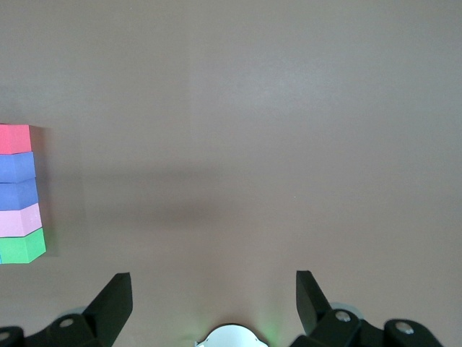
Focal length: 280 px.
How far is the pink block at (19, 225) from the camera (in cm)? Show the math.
True size ~ 5.7 cm
Opposite edges: (17, 210), (22, 236)
Size in the image = sqrt((22 - 17)**2 + (236 - 210)**2) = 26 px
Depth = focal length * true size / size in the image = 280 * 5.7 / 26 = 61.4 cm
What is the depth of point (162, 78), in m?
0.601
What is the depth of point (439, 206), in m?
0.656
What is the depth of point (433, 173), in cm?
64.1
